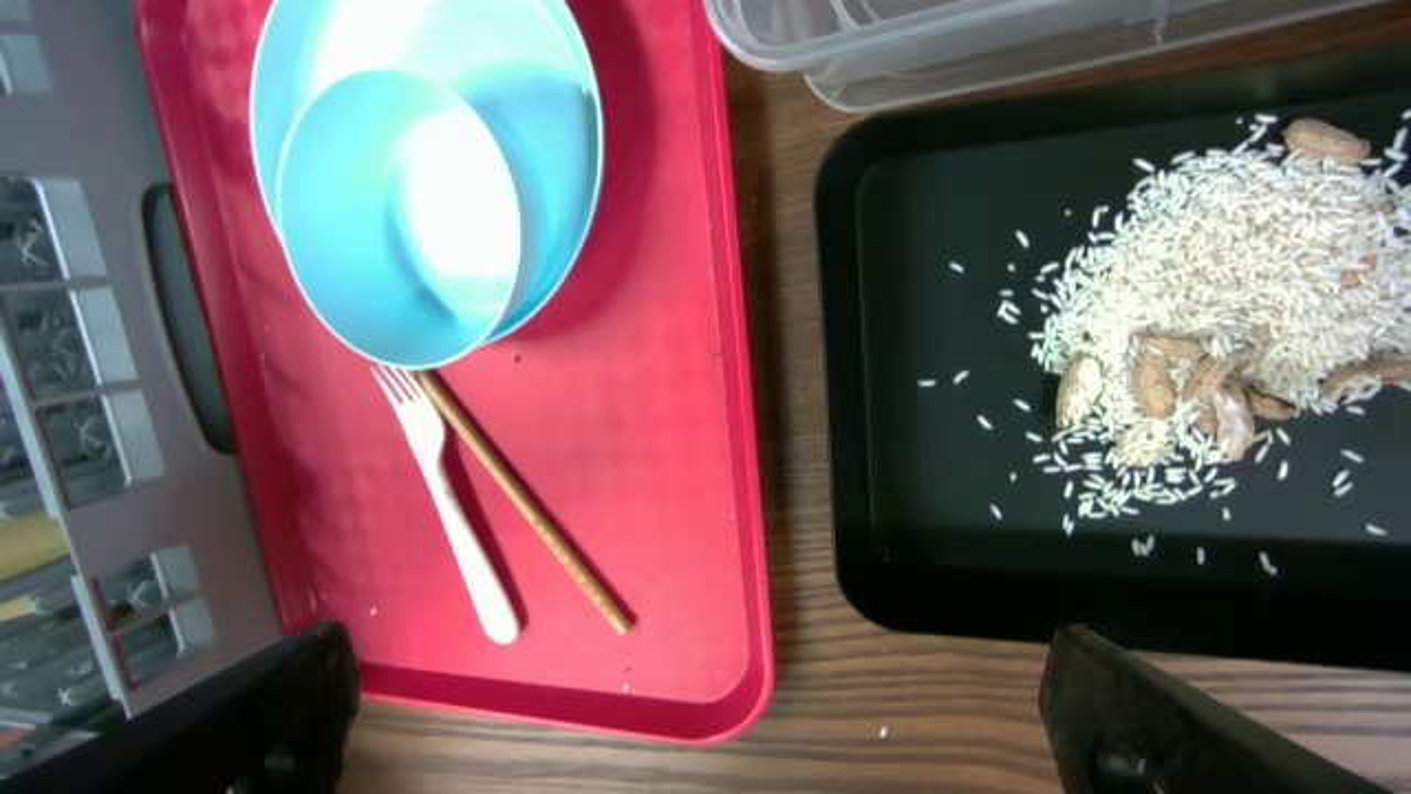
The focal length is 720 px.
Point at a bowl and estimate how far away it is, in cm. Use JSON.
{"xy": [393, 184], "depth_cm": 33.4}
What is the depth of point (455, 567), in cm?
38.5
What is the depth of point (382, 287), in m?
0.34
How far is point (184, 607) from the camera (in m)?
0.37
